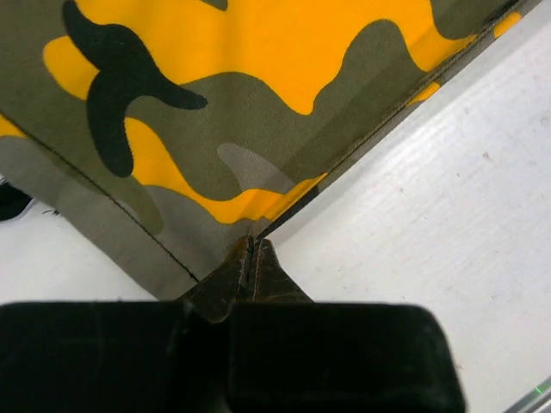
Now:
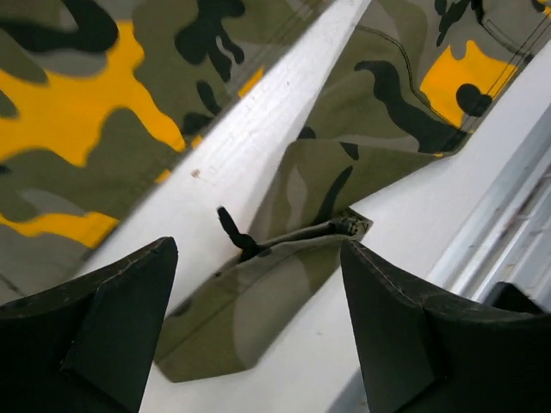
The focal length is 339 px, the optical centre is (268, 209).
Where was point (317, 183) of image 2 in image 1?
out of view
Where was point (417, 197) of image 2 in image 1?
out of view
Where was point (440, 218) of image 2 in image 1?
out of view
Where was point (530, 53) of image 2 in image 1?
out of view
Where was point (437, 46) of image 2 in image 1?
out of view
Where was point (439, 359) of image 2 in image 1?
on the gripper
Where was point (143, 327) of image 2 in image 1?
on the gripper
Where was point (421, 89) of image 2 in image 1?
out of view
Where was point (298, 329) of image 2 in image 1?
hidden
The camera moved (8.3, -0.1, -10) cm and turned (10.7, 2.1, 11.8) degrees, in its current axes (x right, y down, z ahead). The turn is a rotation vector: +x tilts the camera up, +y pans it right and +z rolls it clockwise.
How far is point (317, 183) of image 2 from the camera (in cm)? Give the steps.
In image 1: out of view, so can't triangulate
Depth ≈ 24.4 cm
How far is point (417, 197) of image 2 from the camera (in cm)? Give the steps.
In image 1: out of view, so can't triangulate
Depth ≈ 29.5 cm
